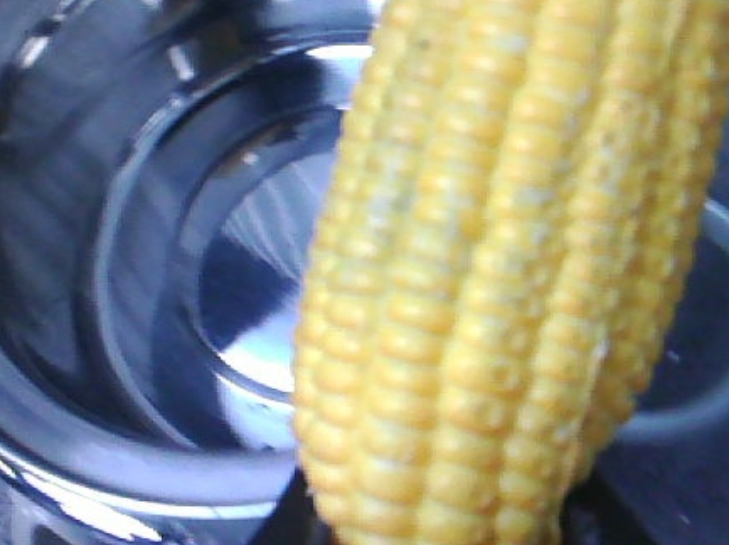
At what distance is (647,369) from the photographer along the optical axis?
8.7 centimetres

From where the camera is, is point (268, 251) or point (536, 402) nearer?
point (536, 402)

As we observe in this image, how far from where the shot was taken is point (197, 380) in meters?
0.34

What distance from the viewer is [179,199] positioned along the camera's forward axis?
34.8 centimetres

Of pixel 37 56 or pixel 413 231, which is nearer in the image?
pixel 413 231

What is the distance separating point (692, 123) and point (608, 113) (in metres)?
0.01

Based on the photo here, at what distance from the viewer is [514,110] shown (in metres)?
0.08

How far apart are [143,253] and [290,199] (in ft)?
0.22

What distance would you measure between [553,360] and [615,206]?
1.7 cm

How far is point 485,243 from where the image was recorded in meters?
0.08

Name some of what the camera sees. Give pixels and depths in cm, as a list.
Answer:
- yellow corn (519, 249): 8.0 cm

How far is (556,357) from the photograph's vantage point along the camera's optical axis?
0.08 m

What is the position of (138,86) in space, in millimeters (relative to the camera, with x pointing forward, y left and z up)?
(325, 86, 71)

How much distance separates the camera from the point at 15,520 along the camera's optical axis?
24.6 centimetres

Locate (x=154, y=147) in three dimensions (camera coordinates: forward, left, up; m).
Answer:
(0.336, 0.083, 0.050)

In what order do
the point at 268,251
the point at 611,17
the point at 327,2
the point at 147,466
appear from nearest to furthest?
the point at 611,17
the point at 147,466
the point at 327,2
the point at 268,251

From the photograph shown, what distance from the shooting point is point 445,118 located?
0.08 metres
